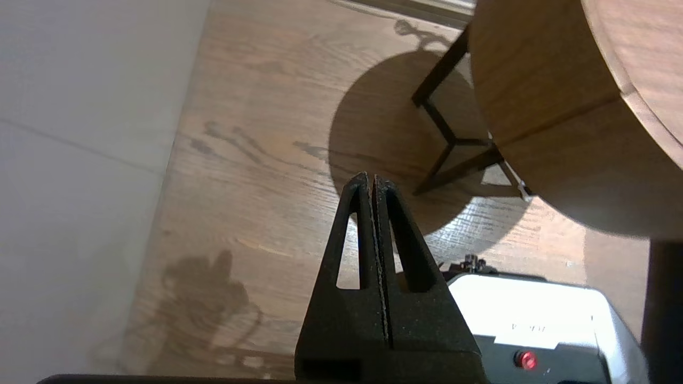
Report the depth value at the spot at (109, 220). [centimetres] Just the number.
63.3
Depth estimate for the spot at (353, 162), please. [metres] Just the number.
0.867
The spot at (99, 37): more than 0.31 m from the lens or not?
Yes
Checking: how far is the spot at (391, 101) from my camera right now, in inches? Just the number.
35.5
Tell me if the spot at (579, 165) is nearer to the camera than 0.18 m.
No
